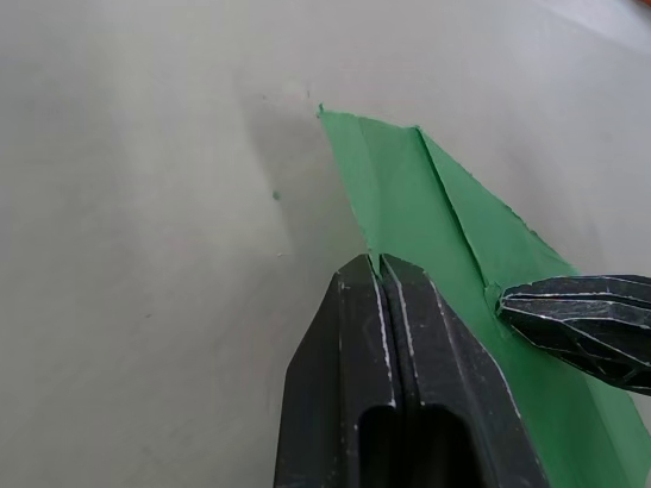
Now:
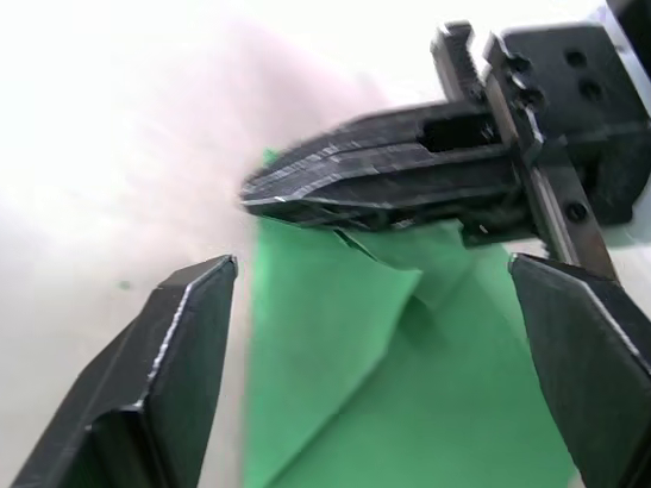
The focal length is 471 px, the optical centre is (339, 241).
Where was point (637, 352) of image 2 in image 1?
on the gripper
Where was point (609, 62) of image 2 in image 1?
out of view
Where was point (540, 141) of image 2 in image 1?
out of view
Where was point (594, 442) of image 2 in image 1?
on the gripper
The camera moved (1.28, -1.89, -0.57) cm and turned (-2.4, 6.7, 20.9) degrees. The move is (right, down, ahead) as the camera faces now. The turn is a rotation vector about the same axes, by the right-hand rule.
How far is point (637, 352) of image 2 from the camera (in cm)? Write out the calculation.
In image 1: it moves with the camera, so can't triangulate
Depth by eye ≈ 6.3 cm
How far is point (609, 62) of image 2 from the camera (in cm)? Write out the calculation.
In image 1: out of view, so can't triangulate
Depth by eye ≈ 11.7 cm
